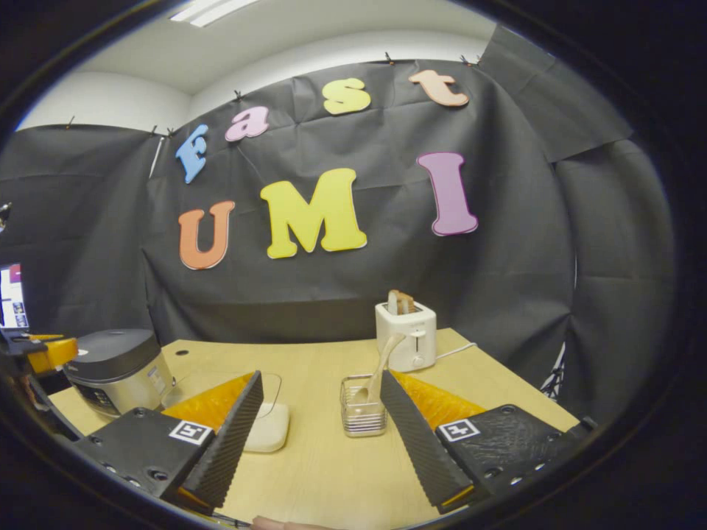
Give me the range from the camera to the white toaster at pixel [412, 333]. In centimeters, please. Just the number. 52
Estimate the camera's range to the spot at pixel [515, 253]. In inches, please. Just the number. 27
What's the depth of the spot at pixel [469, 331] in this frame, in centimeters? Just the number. 73
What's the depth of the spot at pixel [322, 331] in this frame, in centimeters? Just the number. 81
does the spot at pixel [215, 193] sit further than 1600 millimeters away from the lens No.
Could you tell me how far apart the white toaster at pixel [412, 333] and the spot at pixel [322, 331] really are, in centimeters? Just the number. 39
